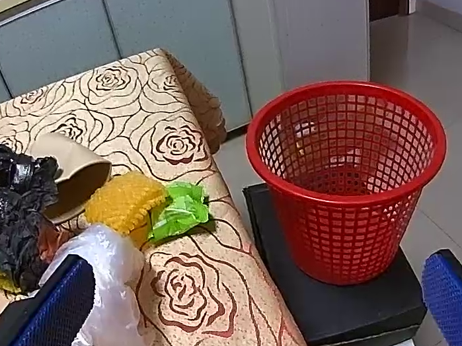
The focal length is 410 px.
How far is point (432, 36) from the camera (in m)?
2.046
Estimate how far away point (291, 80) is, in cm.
116.1
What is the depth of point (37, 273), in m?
0.264
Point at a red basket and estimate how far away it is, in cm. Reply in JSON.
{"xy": [347, 156], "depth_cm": 53.5}
